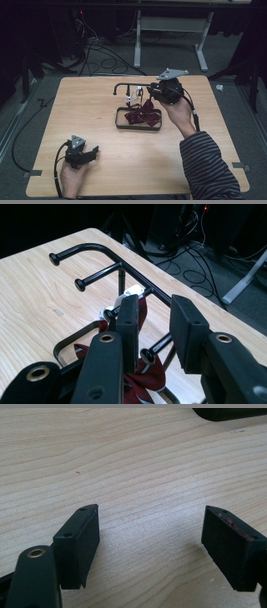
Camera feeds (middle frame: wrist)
Relative to the camera, the spot at pixel (203,237) sits at a depth of 171.2 cm.
As far as I can tell, the peg at (149,355) is 12.5 cm from the camera.
The picture puts the spot at pixel (83,238) at a depth of 54.7 cm.
